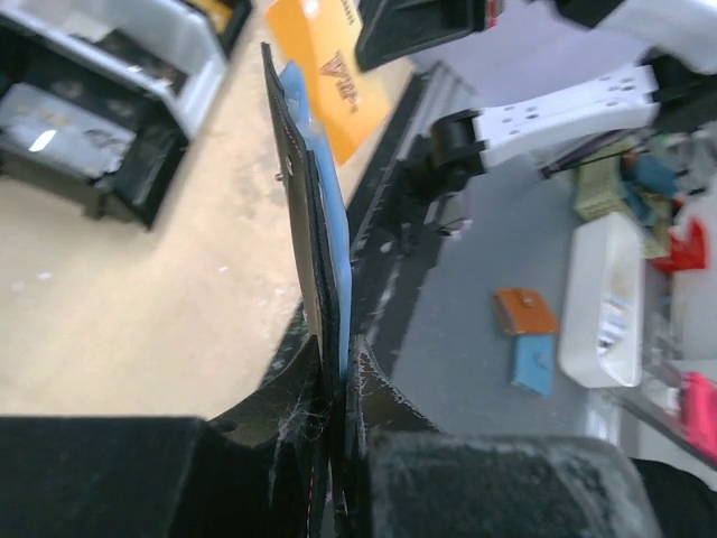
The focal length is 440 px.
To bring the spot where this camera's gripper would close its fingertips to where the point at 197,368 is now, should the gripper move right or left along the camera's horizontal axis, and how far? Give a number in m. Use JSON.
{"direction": "left", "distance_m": 0.163}

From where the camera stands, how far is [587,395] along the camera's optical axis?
76.0cm

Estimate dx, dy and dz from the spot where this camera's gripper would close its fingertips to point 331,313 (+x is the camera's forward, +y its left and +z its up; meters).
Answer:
(-0.031, 0.001, 0.014)

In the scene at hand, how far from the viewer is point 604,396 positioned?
78.5 cm

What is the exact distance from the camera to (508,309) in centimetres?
67.6

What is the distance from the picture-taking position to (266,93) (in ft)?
1.941

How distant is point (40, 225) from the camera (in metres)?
0.409

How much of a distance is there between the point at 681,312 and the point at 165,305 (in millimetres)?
3180

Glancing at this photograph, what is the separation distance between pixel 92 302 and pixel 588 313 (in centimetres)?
71.9

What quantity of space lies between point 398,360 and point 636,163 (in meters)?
0.775

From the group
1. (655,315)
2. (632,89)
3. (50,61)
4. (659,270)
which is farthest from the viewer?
(659,270)

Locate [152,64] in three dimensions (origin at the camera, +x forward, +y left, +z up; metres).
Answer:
(0.509, 0.250, 0.246)

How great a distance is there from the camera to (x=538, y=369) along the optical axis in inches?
26.87

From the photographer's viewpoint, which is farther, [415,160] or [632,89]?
[415,160]

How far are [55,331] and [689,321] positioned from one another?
322.4cm

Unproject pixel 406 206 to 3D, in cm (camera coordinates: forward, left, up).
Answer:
(65.6, -6.3, 9.9)

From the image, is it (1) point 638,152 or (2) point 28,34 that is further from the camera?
(1) point 638,152

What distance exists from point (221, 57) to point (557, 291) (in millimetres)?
665

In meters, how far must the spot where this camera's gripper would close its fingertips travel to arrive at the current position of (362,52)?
0.155

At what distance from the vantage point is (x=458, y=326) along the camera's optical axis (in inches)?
25.40

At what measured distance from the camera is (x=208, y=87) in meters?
0.507

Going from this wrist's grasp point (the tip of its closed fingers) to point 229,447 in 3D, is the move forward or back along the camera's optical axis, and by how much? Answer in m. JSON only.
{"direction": "back", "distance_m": 0.108}

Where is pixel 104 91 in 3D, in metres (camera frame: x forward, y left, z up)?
(0.433, 0.261, 0.182)

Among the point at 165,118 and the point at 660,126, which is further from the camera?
the point at 660,126

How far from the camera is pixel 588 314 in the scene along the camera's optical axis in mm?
734

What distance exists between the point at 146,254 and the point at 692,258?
3.281 m

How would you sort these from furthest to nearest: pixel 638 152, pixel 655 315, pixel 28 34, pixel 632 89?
pixel 655 315, pixel 638 152, pixel 632 89, pixel 28 34
